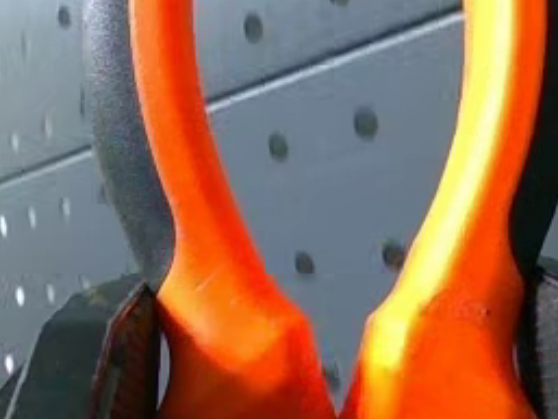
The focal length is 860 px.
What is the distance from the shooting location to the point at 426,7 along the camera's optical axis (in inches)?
5.42

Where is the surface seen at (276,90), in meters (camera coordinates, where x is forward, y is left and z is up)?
(0.166, 0.001, 0.023)

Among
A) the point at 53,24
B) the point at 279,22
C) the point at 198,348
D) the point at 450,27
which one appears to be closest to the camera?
the point at 198,348

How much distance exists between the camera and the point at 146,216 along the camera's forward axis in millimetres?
86

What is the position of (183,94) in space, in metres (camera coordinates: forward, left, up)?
(0.087, 0.010, 0.012)

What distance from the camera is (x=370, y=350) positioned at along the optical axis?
85mm

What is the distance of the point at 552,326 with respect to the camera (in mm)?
84

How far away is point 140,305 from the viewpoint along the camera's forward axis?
0.276 feet

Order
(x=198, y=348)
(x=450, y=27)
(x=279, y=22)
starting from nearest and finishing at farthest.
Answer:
1. (x=198, y=348)
2. (x=450, y=27)
3. (x=279, y=22)

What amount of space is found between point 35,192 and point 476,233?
0.618 feet

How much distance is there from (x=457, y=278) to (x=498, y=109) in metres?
0.02

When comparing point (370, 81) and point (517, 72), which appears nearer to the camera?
point (517, 72)

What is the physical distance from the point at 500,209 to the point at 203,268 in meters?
0.03

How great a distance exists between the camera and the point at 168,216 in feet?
0.28

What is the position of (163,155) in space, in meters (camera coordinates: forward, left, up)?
(0.085, 0.011, 0.005)

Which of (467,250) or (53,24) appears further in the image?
(53,24)

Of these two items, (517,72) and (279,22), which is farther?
(279,22)

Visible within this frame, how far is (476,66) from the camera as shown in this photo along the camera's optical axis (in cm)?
8.9

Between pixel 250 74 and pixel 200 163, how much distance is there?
87mm

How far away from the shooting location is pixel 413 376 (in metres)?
0.08

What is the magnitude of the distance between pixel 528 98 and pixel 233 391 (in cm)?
4.1

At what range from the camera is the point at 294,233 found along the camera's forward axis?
0.558 feet
